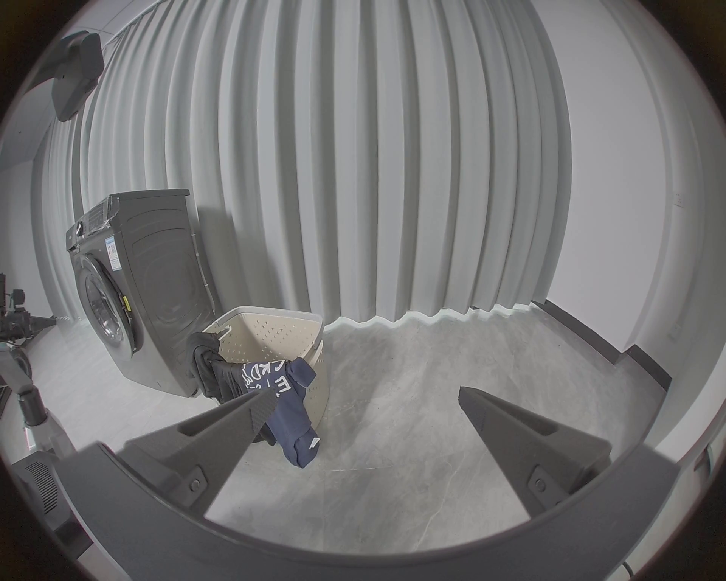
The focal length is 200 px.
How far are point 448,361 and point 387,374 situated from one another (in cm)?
30.3

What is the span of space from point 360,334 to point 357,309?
0.14 m

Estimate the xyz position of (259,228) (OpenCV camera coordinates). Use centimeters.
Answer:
(-54.9, -32.6, 94.0)

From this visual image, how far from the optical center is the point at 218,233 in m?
0.89

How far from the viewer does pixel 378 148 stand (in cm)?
82.5

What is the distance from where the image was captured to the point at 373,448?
521 mm

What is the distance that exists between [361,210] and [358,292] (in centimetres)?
42.6

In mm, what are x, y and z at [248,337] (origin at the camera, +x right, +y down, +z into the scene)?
(-450, 187, 693)

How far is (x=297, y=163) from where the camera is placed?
0.83 meters

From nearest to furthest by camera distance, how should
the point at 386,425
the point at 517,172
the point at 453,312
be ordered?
1. the point at 386,425
2. the point at 517,172
3. the point at 453,312

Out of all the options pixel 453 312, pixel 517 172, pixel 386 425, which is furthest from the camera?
pixel 453 312

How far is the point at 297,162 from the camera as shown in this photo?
0.83m

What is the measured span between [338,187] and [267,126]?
1.516 feet

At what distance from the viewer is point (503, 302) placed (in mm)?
1210

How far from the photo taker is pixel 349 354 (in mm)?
936

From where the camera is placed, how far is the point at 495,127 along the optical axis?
74.8 cm

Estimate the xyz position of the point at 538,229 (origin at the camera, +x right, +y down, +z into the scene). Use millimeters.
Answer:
(1127, -394, 980)

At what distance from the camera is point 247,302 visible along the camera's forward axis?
1.09 metres

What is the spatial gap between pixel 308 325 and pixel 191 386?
638 mm

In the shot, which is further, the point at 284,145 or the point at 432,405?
the point at 284,145

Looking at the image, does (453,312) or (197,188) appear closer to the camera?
(197,188)

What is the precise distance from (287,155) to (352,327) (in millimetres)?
974

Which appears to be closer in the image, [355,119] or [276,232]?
[355,119]
